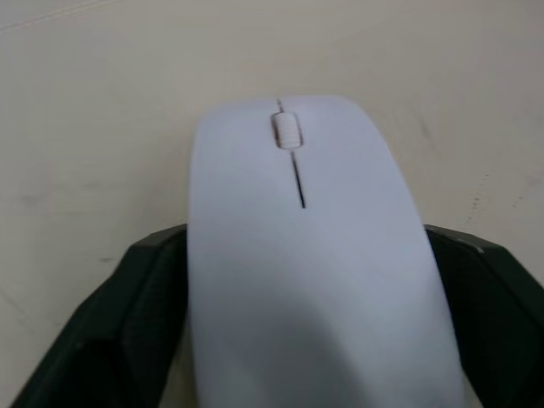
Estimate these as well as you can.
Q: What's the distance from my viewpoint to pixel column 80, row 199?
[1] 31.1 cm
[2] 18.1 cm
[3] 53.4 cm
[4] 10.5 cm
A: 4
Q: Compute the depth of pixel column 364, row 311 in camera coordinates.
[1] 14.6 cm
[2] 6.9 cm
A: 2
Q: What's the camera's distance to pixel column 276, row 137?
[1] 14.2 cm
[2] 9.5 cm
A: 2
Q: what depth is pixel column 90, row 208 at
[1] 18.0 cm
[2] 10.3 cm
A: 2
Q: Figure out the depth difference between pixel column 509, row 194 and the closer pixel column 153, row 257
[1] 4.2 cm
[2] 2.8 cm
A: 1
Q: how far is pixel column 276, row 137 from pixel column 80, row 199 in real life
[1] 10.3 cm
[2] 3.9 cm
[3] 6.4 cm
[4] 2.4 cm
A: 3
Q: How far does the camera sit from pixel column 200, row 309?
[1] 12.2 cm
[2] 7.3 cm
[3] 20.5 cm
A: 2
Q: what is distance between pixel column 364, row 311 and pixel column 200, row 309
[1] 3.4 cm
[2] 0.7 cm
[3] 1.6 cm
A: 1
